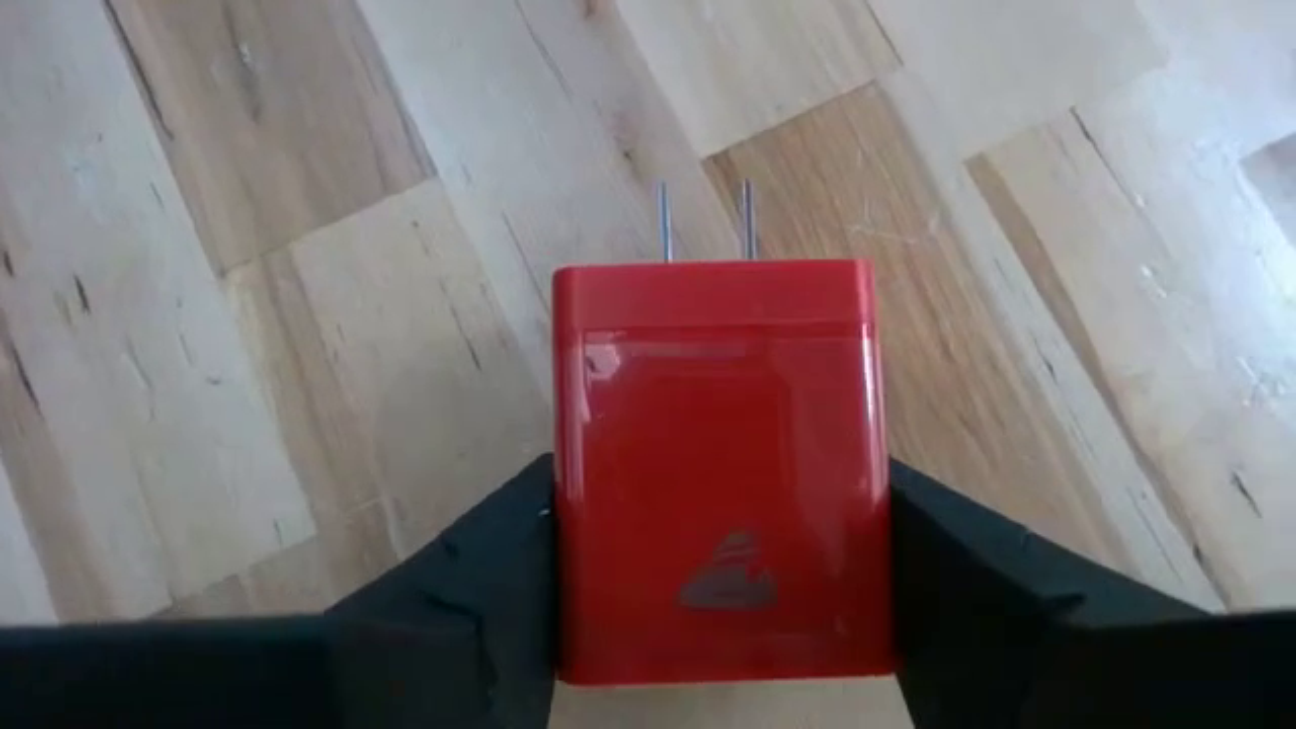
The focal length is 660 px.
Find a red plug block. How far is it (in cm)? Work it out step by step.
Pixel: (721, 476)
Opposite edges: (716, 262), (728, 681)
Size in the image = sqrt((728 - 716)^2 + (681 - 262)^2) = 419 px
Actual size: about 5.3 cm
Distance from the camera = focal length * actual size / size in the image = 660 * 5.3 / 419 = 8.3 cm
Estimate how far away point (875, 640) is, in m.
0.082
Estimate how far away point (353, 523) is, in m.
0.100
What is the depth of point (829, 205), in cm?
10.8
